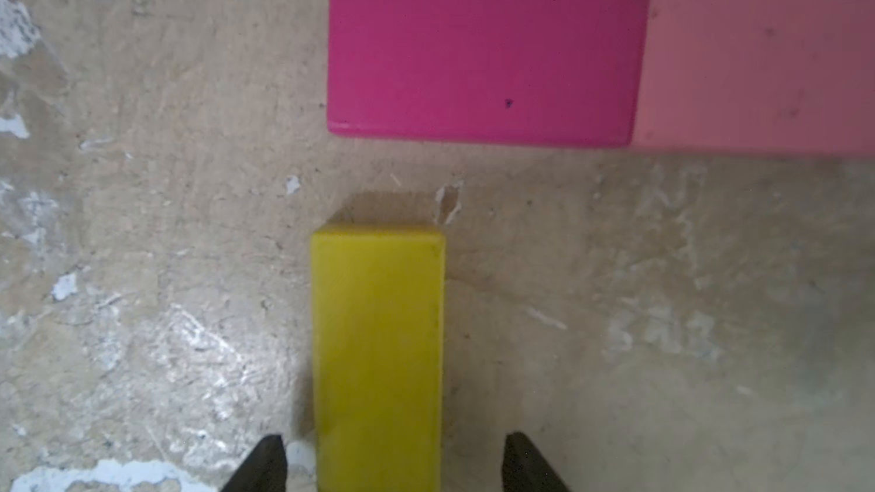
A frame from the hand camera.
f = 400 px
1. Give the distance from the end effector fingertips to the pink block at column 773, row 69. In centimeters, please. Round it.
11 cm.
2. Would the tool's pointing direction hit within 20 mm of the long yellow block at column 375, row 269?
Nope.
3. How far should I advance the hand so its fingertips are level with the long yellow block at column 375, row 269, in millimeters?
8 mm.
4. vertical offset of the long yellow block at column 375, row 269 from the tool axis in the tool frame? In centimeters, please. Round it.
Up by 4 cm.
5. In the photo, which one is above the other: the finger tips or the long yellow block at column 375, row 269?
The long yellow block at column 375, row 269.
